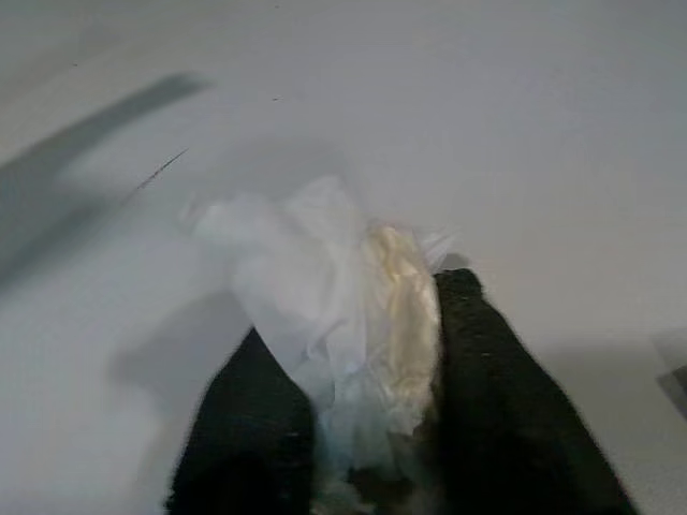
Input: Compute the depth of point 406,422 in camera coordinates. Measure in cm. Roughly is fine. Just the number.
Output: 7
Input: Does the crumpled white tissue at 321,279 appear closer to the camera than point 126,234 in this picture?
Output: yes
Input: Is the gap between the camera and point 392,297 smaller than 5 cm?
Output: no
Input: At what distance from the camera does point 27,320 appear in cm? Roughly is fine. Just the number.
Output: 11
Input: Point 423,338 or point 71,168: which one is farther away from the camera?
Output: point 71,168
